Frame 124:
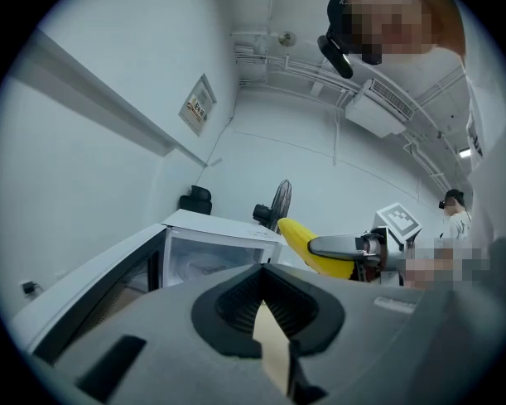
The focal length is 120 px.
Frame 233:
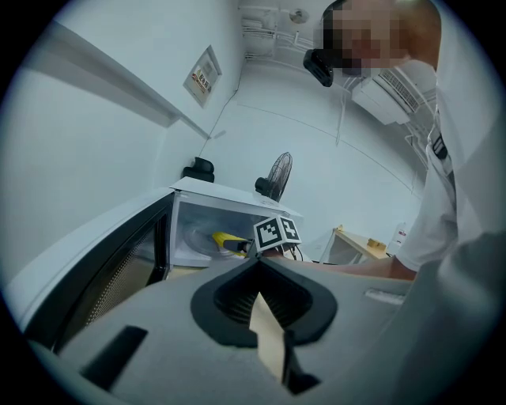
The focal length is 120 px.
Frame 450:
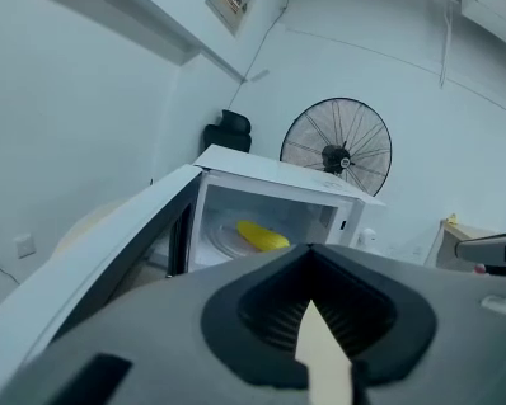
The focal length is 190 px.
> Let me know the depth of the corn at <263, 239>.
49 centimeters
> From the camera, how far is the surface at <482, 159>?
101 centimeters
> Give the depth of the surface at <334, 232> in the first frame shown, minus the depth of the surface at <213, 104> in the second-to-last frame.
41 centimeters
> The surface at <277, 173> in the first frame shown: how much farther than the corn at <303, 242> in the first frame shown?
153 centimeters
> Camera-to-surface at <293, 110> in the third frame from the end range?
173 centimeters
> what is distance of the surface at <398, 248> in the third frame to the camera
161 centimeters
